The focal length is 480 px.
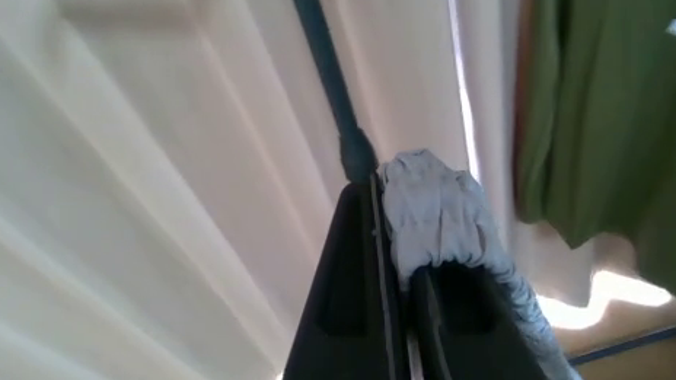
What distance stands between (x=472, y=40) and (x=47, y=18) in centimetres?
45.7

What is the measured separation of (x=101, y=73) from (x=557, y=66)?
21.05 inches

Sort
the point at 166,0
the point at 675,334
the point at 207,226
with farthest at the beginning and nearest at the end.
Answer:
the point at 675,334 → the point at 207,226 → the point at 166,0

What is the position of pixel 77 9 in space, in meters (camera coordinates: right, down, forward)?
(-0.261, -0.180, 0.488)

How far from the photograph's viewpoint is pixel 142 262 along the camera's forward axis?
0.808 m

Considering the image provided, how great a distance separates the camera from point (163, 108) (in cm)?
59.0

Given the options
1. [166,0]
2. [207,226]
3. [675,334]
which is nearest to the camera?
[166,0]

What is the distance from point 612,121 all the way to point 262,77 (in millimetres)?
427

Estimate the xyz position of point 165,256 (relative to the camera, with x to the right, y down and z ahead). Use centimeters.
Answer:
(-30.3, 11.8, 82.8)

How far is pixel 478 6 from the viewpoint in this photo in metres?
0.534

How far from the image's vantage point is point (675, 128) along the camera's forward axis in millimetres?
528

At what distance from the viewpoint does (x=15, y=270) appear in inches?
29.21

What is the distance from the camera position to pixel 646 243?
2.189 feet

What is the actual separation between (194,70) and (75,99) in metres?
0.144

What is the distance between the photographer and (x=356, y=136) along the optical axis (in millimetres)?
434

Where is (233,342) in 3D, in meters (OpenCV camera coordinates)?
(-0.235, 0.343, 1.047)

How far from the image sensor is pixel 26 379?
3.044 ft

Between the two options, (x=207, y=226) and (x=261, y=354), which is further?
(x=261, y=354)

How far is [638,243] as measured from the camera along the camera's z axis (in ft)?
2.264

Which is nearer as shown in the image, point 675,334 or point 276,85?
point 276,85

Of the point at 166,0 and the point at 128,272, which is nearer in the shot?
the point at 166,0

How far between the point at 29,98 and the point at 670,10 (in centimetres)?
71.6

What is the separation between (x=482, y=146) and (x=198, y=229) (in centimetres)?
44.4
